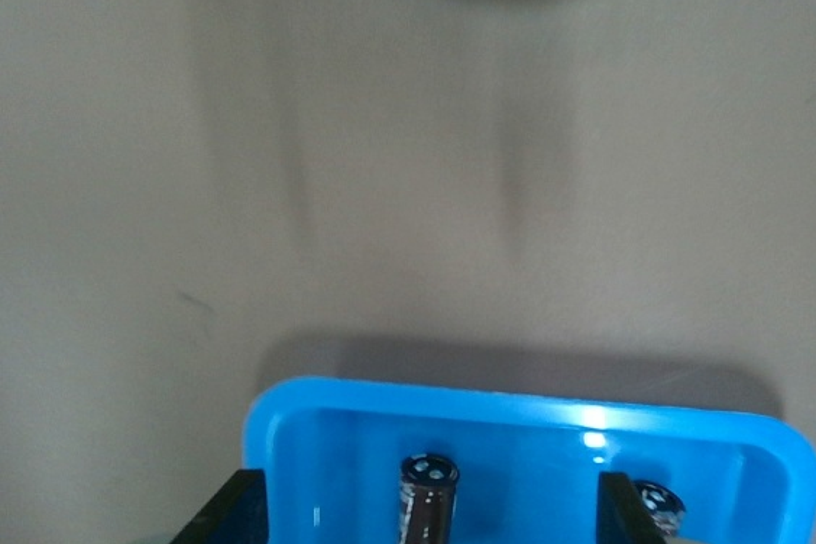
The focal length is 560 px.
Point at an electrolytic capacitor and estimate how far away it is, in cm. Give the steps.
Location: (428, 478)
Edge pixels: (400, 520), (449, 526)
Apparent size = sqrt((449 - 400)^2 + (526 - 520)^2) = 49 px
True size: about 2.3 cm
Distance from the camera = focal length * true size / apparent size = 560 * 2.3 / 49 = 26.3 cm
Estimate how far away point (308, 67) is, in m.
0.246
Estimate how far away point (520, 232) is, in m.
0.257
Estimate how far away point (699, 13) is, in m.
0.230
